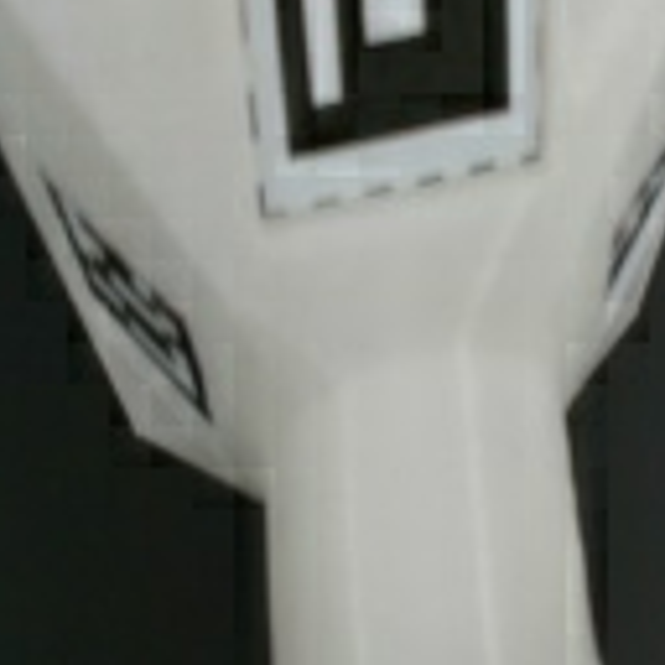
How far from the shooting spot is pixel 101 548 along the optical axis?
0.704 feet

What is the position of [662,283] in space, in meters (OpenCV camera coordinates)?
(0.089, -0.008, 0.216)

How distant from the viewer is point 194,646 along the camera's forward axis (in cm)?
20.6

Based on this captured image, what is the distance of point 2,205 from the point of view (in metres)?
0.239

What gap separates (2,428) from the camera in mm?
224

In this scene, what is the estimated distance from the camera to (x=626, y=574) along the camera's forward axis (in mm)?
199

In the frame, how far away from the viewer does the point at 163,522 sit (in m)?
0.215

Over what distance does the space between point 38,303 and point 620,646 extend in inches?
6.35

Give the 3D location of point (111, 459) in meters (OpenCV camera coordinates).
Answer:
(-0.057, 0.019, 0.220)

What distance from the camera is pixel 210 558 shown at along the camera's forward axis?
0.211 m

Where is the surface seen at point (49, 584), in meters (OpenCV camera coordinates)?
(-0.071, 0.036, 0.214)

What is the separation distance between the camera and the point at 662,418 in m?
0.207

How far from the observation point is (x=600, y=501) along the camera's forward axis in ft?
0.669
